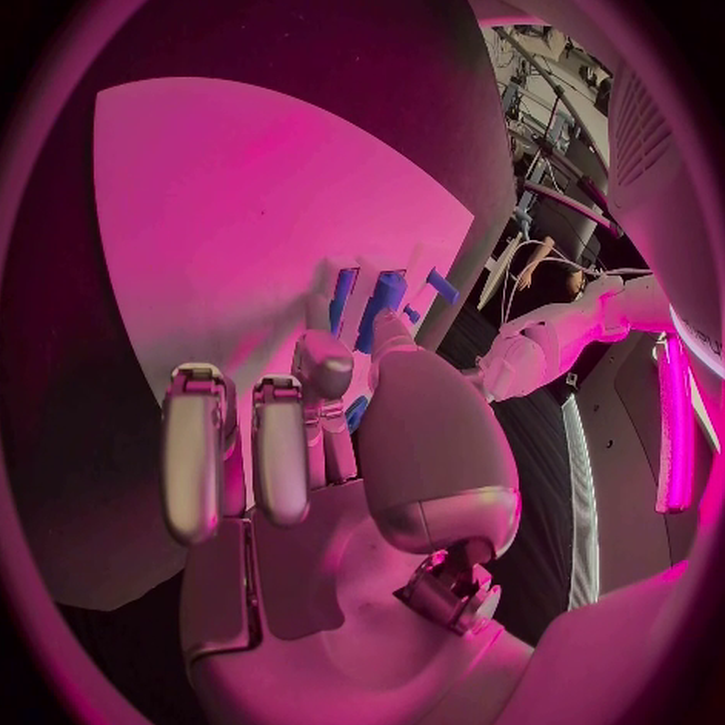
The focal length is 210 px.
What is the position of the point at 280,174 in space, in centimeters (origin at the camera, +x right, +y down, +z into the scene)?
(-3.5, -6.6, 7.3)

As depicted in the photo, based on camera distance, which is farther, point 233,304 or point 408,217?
point 408,217

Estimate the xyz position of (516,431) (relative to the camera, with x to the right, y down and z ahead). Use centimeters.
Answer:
(119.0, 42.6, 132.0)

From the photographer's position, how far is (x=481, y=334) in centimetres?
200.6

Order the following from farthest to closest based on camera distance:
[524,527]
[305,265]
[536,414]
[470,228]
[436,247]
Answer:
1. [536,414]
2. [524,527]
3. [470,228]
4. [436,247]
5. [305,265]

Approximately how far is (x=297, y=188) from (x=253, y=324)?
0.209 ft

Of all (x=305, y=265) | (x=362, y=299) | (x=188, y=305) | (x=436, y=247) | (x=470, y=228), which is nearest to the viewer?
(x=188, y=305)

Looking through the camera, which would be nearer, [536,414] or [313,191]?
[313,191]

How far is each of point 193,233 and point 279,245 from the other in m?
0.043

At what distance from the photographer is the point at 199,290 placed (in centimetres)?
7.3

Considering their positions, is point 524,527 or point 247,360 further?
point 524,527

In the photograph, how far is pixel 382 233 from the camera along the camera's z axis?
14.7 cm

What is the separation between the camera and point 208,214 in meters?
0.060

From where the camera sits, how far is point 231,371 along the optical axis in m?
0.114

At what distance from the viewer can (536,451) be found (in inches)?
50.37

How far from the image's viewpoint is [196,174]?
0.048m

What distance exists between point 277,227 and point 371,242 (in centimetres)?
7.7

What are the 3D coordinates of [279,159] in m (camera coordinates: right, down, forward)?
(-0.035, -0.069, 0.068)

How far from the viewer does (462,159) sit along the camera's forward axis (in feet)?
0.541

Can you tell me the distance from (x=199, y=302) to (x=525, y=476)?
1688 millimetres

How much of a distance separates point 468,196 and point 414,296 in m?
0.136

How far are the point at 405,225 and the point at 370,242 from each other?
44 millimetres

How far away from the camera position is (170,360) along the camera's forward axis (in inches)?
3.00
